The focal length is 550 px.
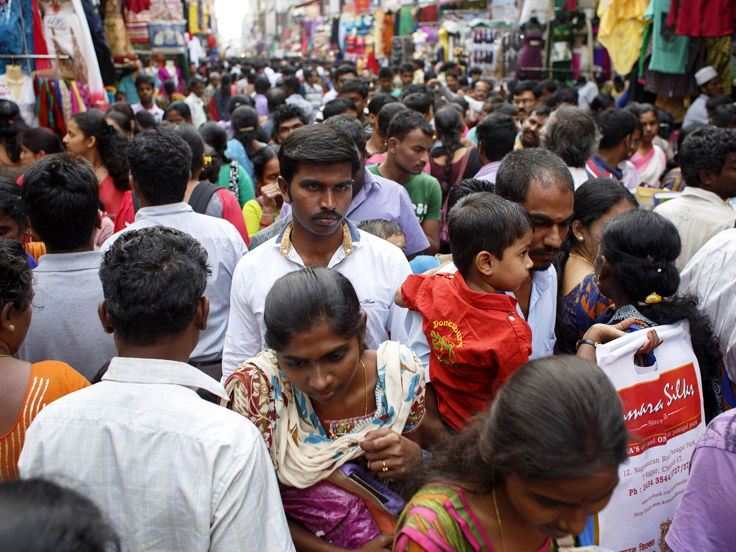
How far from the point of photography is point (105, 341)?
2.41 meters

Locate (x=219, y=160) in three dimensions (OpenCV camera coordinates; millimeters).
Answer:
(-1369, -1059, 5047)

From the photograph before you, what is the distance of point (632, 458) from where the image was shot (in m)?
1.70

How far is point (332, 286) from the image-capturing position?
1.66 metres

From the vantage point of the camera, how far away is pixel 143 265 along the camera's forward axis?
4.83 ft

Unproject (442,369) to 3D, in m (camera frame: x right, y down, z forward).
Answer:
(0.28, 0.35, 2.05)

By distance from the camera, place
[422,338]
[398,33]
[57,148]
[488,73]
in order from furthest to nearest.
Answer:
[398,33]
[488,73]
[57,148]
[422,338]

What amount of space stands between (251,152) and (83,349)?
14.2ft

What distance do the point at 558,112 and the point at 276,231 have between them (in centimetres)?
226

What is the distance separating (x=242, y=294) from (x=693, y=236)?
289 centimetres

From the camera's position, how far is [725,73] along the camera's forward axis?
7749 mm

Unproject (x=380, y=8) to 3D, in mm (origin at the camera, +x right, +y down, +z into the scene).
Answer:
(597, -12520, 25676)

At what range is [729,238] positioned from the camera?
2.37m

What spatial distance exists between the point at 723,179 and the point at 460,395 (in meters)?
2.75

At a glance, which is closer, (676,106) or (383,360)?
(383,360)

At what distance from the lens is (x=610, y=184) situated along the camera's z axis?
2.66 meters

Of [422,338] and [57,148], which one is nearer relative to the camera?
[422,338]

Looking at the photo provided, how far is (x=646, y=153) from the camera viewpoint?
20.6 ft

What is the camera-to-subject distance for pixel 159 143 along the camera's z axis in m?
2.90

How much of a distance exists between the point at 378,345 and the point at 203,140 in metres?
2.77

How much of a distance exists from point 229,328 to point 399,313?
0.71 meters

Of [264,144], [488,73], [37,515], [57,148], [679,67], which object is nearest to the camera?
[37,515]
